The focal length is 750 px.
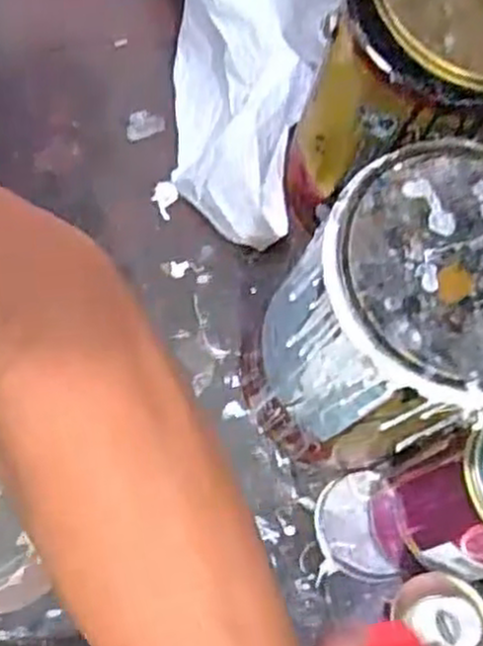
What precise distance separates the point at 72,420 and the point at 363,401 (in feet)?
1.039

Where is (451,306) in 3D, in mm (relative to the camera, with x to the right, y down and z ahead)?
(118, -5, 466)

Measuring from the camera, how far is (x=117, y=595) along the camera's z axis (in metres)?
0.200

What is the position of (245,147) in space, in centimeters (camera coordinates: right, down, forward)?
(-0.1, -13.6, 65.1)

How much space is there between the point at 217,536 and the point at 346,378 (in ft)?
0.938

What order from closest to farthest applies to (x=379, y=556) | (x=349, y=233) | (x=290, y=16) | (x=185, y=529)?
(x=185, y=529)
(x=349, y=233)
(x=379, y=556)
(x=290, y=16)

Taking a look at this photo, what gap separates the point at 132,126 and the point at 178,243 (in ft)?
0.397

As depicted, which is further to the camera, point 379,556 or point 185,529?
point 379,556

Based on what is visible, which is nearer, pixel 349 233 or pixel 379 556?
pixel 349 233

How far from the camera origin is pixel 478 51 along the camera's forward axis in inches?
21.65

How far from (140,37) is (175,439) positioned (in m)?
0.648

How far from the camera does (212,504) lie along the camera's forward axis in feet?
0.670

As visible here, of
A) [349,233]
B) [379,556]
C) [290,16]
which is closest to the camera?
[349,233]

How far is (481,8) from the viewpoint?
0.562 m

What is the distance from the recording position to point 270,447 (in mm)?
630

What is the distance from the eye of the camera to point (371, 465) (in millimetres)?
634

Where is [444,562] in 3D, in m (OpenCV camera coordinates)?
(0.144, 0.173, 0.543)

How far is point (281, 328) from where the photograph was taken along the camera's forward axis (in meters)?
0.535

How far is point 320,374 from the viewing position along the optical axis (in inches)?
19.61

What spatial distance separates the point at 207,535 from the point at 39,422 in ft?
0.184

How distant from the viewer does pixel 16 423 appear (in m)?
0.184

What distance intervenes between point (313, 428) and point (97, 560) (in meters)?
0.376
